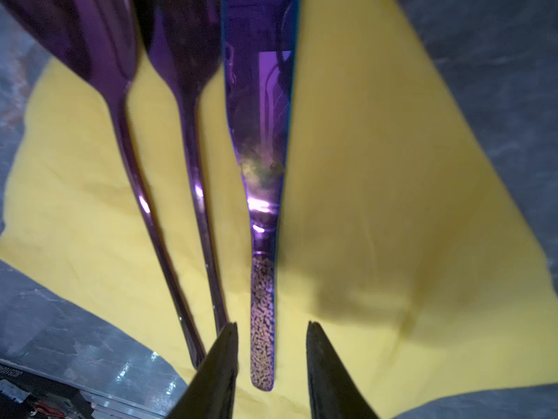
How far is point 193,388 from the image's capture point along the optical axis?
64 mm

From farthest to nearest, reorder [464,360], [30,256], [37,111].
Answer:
[30,256]
[464,360]
[37,111]

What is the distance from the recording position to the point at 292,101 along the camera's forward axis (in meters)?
0.063

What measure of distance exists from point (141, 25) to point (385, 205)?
0.084 m

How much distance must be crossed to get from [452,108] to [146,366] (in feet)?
0.764

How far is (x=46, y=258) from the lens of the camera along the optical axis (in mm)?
124

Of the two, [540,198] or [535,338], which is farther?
[535,338]

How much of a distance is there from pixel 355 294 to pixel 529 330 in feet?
0.196

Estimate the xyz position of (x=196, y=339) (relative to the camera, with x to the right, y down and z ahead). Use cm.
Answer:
(-4.8, 7.0, 13.7)

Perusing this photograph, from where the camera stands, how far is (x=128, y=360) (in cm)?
18.3

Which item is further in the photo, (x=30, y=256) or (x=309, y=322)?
(x=30, y=256)

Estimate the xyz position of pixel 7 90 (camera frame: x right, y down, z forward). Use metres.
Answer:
(-0.101, -0.041, 0.082)

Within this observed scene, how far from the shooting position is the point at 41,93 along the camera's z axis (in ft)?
0.250

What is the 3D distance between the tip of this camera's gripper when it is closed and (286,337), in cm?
2.5

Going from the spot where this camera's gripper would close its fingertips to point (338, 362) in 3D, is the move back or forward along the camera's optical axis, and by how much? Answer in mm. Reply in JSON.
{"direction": "back", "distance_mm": 25}

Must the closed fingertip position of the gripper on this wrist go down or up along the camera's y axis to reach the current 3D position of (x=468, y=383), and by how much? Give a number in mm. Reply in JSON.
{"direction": "down", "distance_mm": 25}

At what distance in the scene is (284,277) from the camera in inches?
3.83

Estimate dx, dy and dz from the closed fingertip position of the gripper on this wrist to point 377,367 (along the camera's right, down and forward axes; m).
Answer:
(0.049, 0.020, 0.016)

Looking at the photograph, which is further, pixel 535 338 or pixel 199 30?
pixel 535 338

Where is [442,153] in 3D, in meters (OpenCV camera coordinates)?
(0.042, -0.014, 0.062)

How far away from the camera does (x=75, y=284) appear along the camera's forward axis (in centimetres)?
13.1

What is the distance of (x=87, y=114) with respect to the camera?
76 millimetres

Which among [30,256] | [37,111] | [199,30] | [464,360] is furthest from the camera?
[30,256]

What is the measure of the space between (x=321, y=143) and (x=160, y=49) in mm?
51

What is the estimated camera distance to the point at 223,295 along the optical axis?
4.41 inches

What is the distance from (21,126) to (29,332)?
0.682ft

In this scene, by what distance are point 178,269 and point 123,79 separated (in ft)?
0.246
